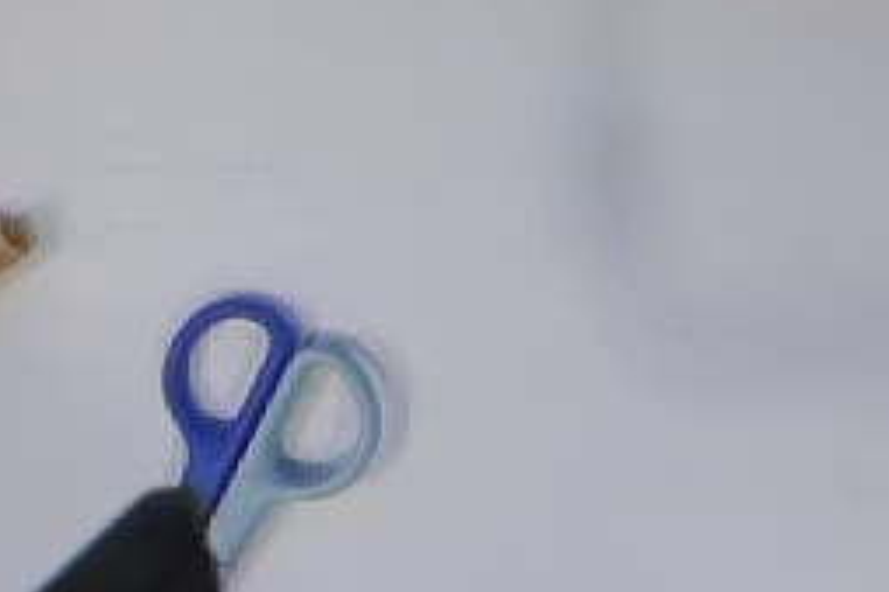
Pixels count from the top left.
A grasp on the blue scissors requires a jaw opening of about 0.047 m.
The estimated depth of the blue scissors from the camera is 0.384 m.
